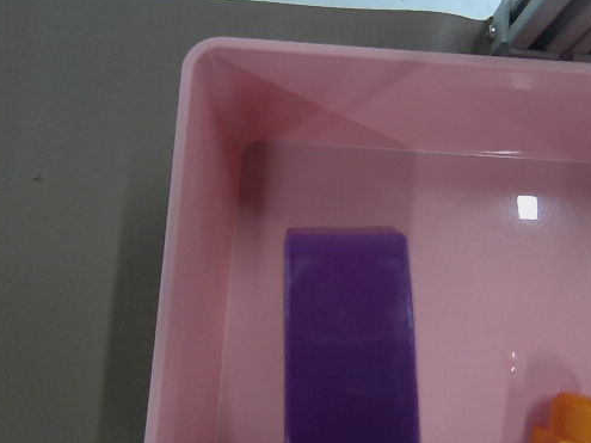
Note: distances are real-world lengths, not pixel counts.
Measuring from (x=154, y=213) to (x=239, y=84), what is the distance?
103 millimetres

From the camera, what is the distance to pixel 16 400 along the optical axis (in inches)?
11.57

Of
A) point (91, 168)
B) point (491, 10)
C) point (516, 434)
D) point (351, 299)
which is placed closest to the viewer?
point (351, 299)

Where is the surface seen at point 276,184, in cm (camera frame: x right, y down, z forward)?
(-1.0, -2.0, 30.3)

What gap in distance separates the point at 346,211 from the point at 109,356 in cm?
14.8

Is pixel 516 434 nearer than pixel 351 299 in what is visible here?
No

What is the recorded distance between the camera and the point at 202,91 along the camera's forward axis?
220 millimetres

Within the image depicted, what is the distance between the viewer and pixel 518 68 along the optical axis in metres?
0.206

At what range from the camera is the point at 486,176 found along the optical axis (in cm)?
30.3

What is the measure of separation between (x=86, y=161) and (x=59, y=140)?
20mm

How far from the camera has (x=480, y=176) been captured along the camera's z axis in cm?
30.3

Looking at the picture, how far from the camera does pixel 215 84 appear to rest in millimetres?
229

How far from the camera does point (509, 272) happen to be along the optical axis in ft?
0.967

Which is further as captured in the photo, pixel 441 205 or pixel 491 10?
pixel 491 10

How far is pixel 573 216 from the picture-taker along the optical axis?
11.76 inches

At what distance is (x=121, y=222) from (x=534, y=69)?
0.715 ft

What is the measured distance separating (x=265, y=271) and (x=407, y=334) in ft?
0.573

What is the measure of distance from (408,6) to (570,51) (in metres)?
0.178

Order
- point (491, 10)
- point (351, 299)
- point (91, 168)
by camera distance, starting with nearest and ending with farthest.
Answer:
1. point (351, 299)
2. point (91, 168)
3. point (491, 10)

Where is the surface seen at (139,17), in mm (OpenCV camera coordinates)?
(-90, -118, 322)

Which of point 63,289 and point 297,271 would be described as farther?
point 63,289

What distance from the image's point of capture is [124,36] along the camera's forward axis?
321mm

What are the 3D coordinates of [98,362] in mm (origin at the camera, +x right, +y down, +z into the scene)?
(-104, 74, 296)
